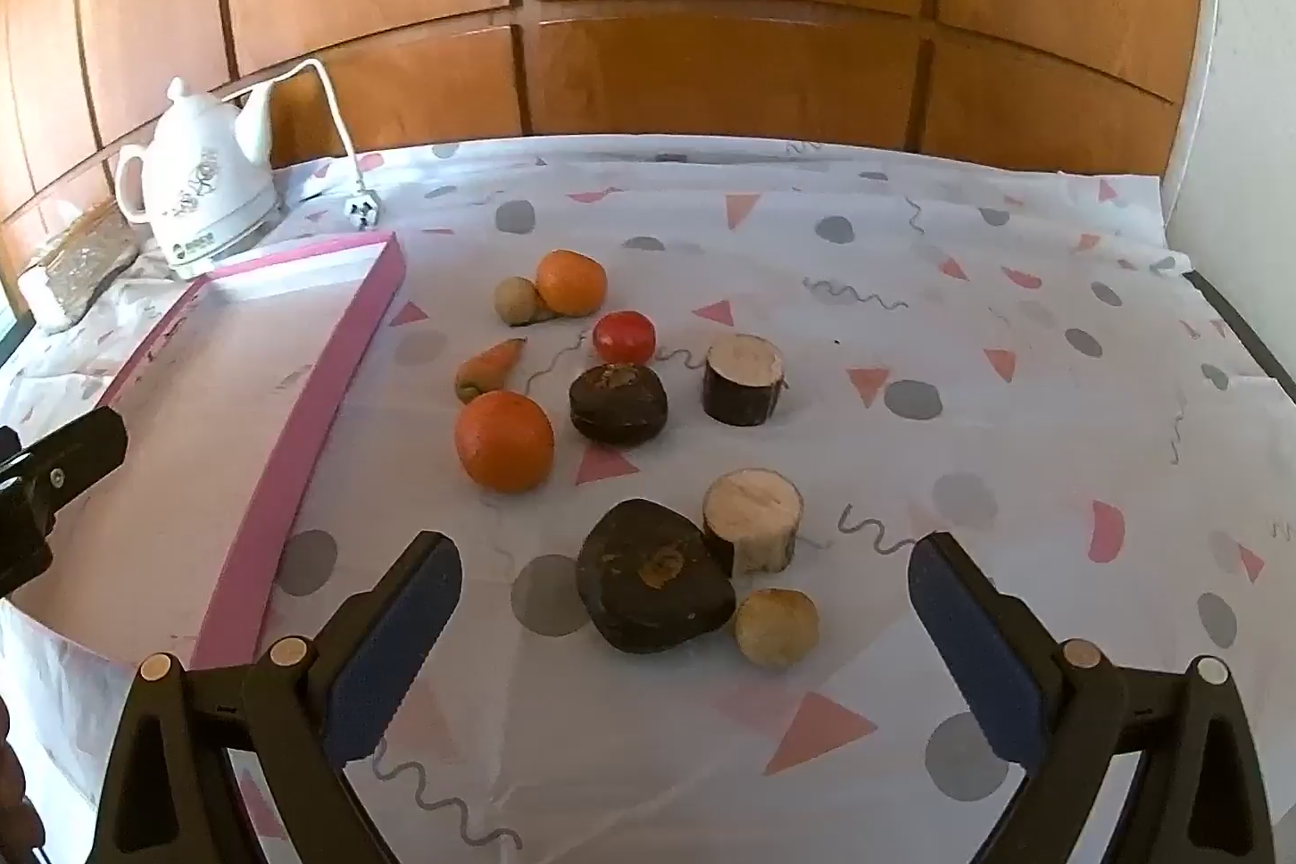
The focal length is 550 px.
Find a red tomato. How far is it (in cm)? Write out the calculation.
Position in the image: (625, 336)
Opposite edges: (591, 335), (656, 339)
Span in pixels = √((656 − 591)² + (339 − 335)²) = 65 px
Real span ≈ 3.1 cm
Depth = focal length × real span ÷ span in pixels = 550 × 3.1 ÷ 65 = 26.2 cm
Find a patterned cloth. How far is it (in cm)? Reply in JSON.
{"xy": [964, 286], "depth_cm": 33.7}
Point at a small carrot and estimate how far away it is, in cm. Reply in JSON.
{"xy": [488, 368], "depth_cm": 24.2}
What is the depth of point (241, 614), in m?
0.13
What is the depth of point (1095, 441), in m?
0.22
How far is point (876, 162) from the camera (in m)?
0.47
